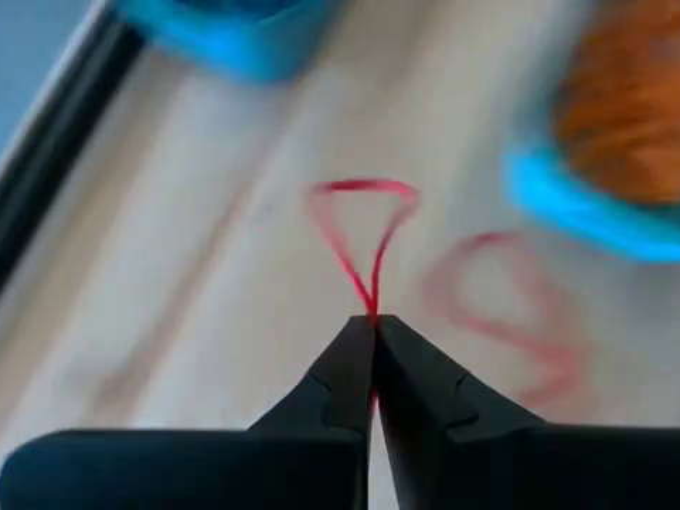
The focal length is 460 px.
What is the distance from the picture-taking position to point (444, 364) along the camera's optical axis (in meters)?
0.078

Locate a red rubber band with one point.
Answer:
(363,235)

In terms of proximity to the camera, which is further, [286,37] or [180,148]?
[180,148]

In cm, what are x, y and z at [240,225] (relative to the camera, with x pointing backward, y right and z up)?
(-22.9, -5.0, 1.4)

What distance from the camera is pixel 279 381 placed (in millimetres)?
213

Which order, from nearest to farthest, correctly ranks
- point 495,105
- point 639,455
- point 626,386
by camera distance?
point 639,455
point 626,386
point 495,105

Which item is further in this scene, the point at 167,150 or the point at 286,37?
the point at 167,150

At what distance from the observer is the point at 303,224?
226 mm

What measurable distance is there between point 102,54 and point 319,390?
0.243 m

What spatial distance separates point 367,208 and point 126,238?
124mm

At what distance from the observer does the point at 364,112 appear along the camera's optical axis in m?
0.233

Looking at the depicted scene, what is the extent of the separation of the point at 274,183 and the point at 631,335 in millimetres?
179

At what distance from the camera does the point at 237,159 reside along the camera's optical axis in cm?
23.6

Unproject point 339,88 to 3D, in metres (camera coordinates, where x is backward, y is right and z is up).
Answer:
(-0.237, 0.000, 0.086)

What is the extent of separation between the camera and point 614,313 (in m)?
0.204

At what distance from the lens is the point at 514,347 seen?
0.674 feet

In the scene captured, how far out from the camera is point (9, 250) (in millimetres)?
229

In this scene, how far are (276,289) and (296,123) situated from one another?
8.6cm
